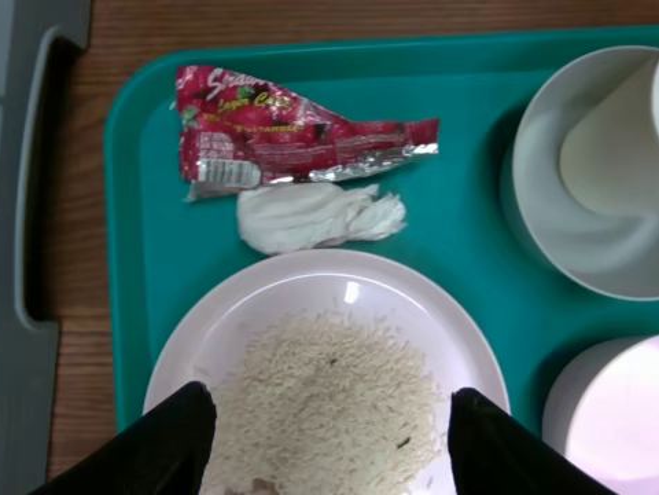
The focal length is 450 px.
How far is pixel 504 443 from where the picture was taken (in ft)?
0.226

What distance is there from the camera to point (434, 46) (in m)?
0.240

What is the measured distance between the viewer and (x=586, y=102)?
0.746 feet

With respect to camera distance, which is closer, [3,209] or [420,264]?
[3,209]

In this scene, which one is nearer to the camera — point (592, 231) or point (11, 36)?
point (11, 36)

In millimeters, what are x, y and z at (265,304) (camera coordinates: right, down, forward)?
(-33, 30, 232)

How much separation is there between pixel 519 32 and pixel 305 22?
0.125m

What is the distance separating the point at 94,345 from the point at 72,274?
42mm

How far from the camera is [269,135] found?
21.9 centimetres

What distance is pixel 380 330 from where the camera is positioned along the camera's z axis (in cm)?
23.6

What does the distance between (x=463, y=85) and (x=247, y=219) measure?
0.145 meters

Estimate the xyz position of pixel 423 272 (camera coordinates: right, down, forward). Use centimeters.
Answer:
(5.2, 1.4, 24.8)

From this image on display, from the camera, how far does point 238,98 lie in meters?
0.219

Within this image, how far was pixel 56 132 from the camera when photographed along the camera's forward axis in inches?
9.95

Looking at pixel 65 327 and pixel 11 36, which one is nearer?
pixel 11 36

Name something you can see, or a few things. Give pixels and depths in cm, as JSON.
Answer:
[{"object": "crumpled white tissue", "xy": [319, 217], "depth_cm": 22.0}, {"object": "flat white plate", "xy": [327, 279], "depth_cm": 23.1}, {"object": "crinkled red wrapper", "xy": [291, 138], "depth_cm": 21.8}]

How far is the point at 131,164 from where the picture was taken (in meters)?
0.244

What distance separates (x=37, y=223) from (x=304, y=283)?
15.5 centimetres
